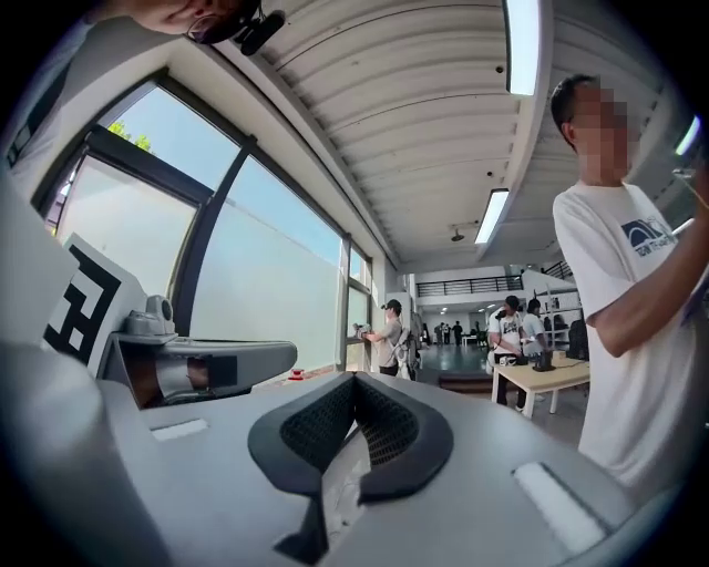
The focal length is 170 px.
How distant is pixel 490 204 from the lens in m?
1.388

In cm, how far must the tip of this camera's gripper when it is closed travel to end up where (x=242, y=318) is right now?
115.6

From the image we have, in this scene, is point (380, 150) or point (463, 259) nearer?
point (380, 150)

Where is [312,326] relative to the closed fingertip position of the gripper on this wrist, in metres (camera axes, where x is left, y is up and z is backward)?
(0.424, -0.326, -1.537)

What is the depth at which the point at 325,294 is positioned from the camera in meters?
1.871

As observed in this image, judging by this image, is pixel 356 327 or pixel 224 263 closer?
pixel 224 263

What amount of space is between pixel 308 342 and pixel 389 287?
2023mm

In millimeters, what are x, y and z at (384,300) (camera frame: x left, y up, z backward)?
(-502, -206, -2836)

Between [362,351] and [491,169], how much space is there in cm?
307.0

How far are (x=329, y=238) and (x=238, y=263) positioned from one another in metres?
1.231

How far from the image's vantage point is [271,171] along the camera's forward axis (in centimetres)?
116.9

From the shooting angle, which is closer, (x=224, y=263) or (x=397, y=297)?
(x=224, y=263)

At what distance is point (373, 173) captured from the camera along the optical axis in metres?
1.615

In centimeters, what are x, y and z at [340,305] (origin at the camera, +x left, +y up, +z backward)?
(18.7, -20.6, -207.9)

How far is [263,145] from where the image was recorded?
1007 millimetres

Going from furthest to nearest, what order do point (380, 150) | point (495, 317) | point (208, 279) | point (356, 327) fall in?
point (356, 327) → point (495, 317) → point (380, 150) → point (208, 279)

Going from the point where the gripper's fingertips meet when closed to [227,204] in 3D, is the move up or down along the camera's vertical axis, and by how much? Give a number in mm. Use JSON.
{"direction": "up", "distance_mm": 615}

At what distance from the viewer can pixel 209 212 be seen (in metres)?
0.711

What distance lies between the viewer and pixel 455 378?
2.782 metres

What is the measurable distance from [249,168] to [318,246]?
1013 millimetres

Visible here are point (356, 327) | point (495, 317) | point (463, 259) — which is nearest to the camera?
point (495, 317)

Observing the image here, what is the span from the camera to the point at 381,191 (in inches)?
73.43

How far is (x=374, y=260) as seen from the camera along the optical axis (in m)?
3.053

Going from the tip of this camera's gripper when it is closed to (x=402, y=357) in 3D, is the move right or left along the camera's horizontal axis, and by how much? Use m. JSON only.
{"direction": "right", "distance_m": 0.578}

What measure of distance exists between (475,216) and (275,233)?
266.1 cm

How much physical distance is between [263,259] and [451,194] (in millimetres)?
2208

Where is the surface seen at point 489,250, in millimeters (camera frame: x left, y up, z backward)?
(-2865, 816, -3001)
